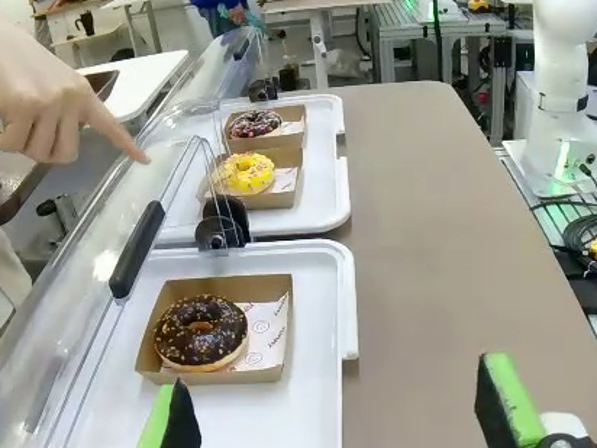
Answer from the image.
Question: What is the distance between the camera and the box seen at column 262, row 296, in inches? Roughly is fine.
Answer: The camera is 22 inches from the box seen at column 262, row 296.

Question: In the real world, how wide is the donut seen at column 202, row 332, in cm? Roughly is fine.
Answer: About 9 centimetres.

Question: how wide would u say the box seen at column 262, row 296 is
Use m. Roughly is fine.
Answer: Maybe 0.15 metres.

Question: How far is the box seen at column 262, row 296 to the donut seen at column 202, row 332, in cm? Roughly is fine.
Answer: Approximately 9 centimetres.

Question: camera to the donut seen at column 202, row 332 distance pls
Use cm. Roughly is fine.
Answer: Its depth is about 50 centimetres.

